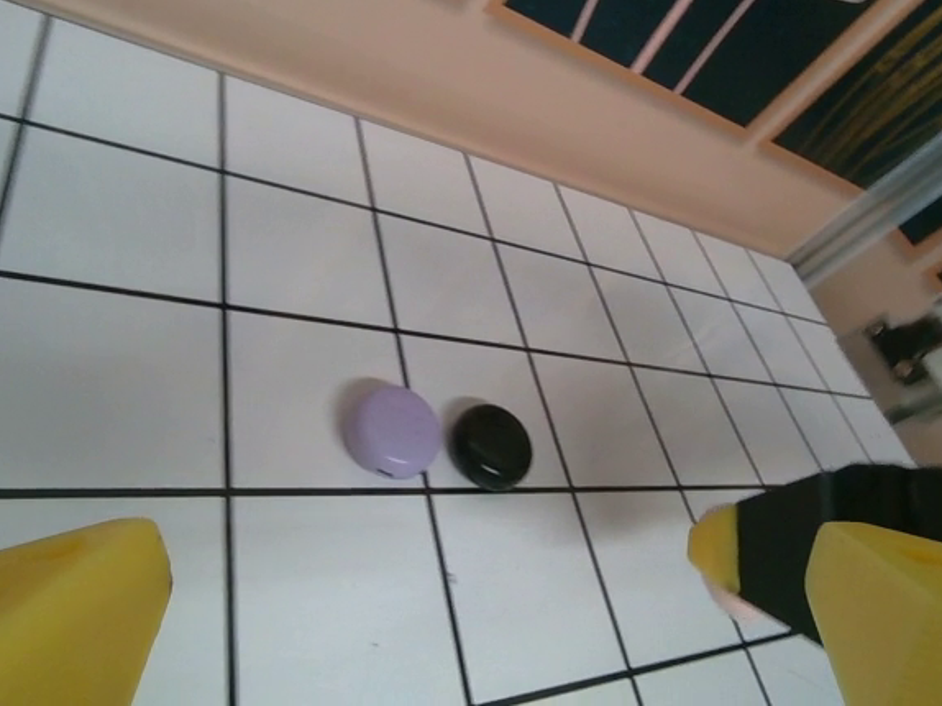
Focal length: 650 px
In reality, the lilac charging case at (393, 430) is 5 centimetres wide.
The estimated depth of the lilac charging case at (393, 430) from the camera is 32 centimetres.
